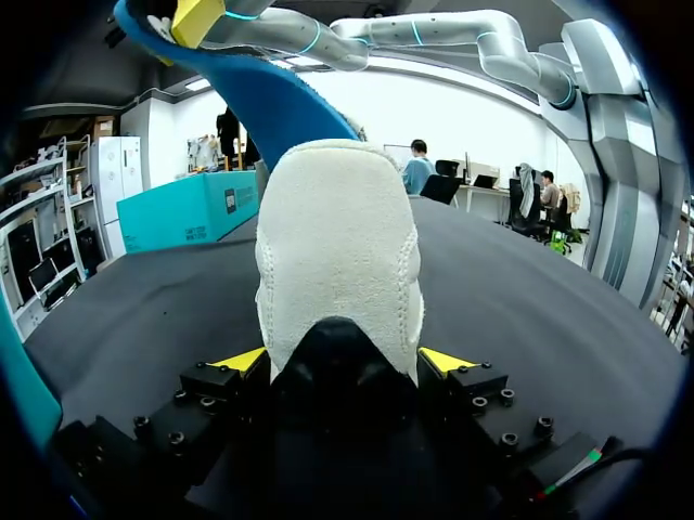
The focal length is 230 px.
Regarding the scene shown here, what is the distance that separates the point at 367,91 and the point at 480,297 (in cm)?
345.1

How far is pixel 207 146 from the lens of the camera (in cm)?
269.0

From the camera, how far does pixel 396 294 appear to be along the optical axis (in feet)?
0.257

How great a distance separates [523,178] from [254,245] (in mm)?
2779

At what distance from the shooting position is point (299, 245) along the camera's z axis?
0.256 ft

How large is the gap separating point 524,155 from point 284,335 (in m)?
4.849

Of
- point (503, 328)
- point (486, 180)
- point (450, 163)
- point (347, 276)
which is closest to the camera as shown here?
point (347, 276)

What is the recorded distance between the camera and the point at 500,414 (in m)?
0.046

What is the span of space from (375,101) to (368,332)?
11.459ft

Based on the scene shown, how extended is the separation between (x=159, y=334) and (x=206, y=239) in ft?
0.954

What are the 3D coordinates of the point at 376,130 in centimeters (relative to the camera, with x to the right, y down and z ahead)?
(44.4, -189.9, 279.6)

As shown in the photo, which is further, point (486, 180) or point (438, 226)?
point (486, 180)

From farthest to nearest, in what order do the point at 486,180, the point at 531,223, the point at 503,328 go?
the point at 486,180 > the point at 531,223 > the point at 503,328

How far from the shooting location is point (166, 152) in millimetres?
2425

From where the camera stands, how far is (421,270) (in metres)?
0.258

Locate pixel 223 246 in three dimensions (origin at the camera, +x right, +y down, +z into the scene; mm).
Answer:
(-217, -34, 368)

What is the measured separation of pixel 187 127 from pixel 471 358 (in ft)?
13.789

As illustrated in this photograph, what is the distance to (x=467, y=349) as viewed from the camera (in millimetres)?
136

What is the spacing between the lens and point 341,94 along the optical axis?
2564 millimetres

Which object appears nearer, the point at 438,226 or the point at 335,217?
the point at 335,217

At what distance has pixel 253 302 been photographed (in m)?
0.203

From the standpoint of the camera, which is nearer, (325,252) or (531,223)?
(325,252)

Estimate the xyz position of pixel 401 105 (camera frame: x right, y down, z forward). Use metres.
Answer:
(0.817, -2.315, 2.649)
